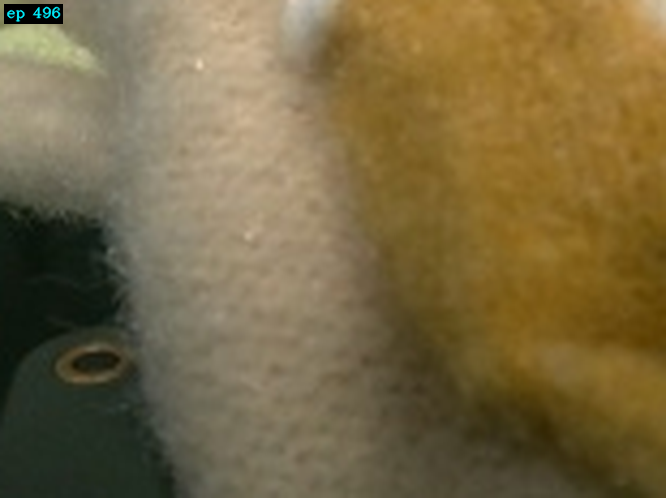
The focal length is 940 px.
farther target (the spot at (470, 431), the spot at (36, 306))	spot at (36, 306)
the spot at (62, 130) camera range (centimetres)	10
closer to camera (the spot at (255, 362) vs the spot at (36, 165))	spot at (255, 362)
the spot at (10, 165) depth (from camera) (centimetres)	10
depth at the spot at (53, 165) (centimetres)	10
